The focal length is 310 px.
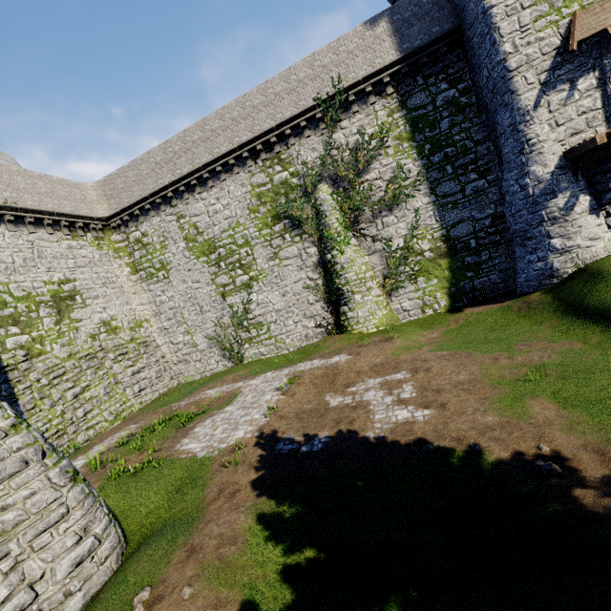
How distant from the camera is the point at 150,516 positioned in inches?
329

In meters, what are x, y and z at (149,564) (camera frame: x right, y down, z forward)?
(-3.10, 5.15, 6.07)

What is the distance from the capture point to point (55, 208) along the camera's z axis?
61.6ft

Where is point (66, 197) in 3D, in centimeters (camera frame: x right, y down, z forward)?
(-1542, -699, 1970)

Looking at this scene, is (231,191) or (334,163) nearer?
(334,163)

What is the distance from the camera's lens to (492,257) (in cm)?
1708

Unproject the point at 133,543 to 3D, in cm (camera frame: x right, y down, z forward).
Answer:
(-428, 592, 759)

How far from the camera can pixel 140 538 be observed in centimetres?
770

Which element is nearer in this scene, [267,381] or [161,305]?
[267,381]

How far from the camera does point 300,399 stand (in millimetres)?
12625

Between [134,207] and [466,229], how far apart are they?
21.7 metres

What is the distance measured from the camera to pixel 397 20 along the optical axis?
15906 mm

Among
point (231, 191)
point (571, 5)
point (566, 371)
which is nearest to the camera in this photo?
point (566, 371)

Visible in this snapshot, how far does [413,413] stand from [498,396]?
239 cm

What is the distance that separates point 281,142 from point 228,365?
15.3 metres

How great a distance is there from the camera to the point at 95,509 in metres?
7.06

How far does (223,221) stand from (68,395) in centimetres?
1317

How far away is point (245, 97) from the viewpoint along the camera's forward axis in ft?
60.2

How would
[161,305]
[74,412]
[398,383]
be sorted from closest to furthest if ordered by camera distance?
[398,383] < [74,412] < [161,305]

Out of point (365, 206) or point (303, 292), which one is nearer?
point (365, 206)

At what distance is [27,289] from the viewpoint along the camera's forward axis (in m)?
16.3

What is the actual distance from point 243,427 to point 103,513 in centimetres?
468

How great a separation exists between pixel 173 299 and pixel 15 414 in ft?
52.6
